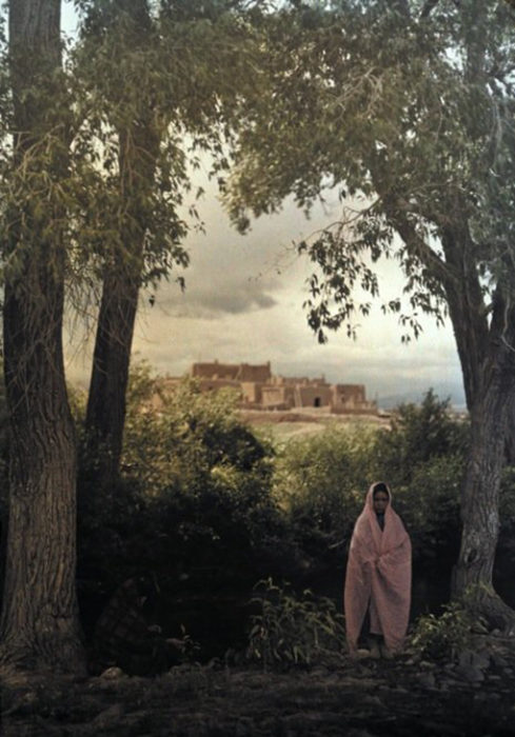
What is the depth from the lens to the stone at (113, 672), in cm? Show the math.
Edge pixels: (100, 674), (126, 674)
True size parallel to the image plane: about 17.4 cm
Size in pixels = 126 - 100 = 26 px
Focal length: about 1030 px
Distance = focal length * true size / size in pixels = 1030 * 17.4 / 26 = 689.3 cm
